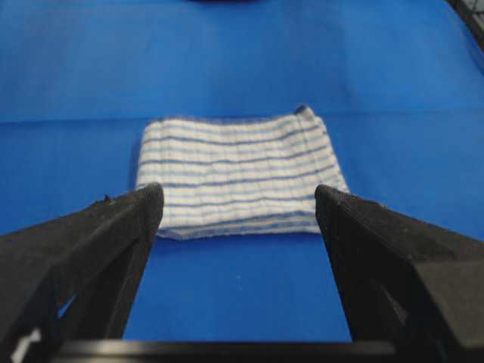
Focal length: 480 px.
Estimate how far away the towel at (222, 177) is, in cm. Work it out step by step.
True size ≈ 18.6 cm
Edges: (135, 184), (339, 168)
Size in the image = √((339 − 135)² + (184 − 168)²) = 205 px
Distance from the camera = focal length × true size / size in the image = 480 × 18.6 / 205 = 43.6 cm
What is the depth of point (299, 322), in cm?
35.1
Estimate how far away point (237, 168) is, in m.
0.449
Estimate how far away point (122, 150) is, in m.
0.481
